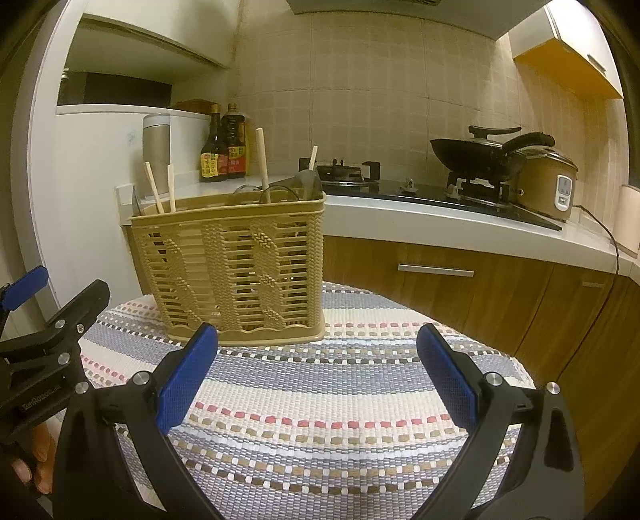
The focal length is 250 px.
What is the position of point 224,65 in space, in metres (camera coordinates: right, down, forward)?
(-0.391, -0.809, 0.727)

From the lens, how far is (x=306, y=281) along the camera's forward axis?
0.221 m

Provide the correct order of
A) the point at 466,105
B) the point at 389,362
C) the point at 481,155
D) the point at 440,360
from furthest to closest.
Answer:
the point at 466,105 → the point at 481,155 → the point at 389,362 → the point at 440,360

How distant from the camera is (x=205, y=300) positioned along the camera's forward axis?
217mm

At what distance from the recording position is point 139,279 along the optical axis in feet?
1.771

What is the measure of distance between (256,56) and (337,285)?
101.7 cm

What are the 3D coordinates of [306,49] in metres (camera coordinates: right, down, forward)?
(-0.047, -0.843, 0.713)

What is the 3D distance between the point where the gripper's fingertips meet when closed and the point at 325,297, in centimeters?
19.5

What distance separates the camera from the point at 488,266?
36.6 centimetres

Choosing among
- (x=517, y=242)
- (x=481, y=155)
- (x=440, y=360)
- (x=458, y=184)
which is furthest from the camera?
(x=458, y=184)

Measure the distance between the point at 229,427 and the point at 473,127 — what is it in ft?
2.756

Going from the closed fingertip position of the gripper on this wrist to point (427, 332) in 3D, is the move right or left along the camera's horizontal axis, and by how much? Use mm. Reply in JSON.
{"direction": "right", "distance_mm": 46}

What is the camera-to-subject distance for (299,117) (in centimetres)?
84.0

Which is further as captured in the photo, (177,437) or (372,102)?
(372,102)

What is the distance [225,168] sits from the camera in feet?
2.464

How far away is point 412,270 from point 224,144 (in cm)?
71.4

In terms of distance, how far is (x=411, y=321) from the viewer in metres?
0.271

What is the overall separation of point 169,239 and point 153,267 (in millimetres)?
41

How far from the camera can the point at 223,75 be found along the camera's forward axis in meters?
0.774

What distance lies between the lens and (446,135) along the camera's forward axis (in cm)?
76.6

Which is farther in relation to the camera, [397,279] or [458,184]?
[458,184]

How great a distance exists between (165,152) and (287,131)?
0.546m

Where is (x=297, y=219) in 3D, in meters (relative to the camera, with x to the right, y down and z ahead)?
(-0.017, -0.033, 0.193)

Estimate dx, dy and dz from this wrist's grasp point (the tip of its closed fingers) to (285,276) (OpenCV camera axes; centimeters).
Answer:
(-3.0, -2.3, 8.6)

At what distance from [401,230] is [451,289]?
0.158m

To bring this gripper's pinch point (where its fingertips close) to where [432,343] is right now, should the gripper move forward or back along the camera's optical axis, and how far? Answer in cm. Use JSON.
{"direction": "back", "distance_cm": 4.0}

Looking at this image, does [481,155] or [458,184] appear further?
[458,184]
